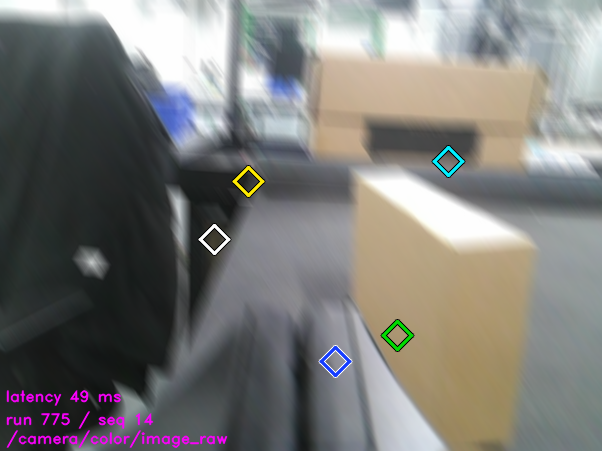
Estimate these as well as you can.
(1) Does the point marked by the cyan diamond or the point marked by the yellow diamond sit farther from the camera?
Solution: The point marked by the yellow diamond
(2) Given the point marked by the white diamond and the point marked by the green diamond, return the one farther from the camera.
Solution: The point marked by the white diamond
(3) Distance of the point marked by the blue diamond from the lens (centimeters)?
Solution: Approximately 8.5 cm
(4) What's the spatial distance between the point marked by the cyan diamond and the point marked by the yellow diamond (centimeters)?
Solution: Approximately 62.5 cm
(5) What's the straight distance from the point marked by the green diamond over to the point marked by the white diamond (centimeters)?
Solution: Approximately 128.7 cm
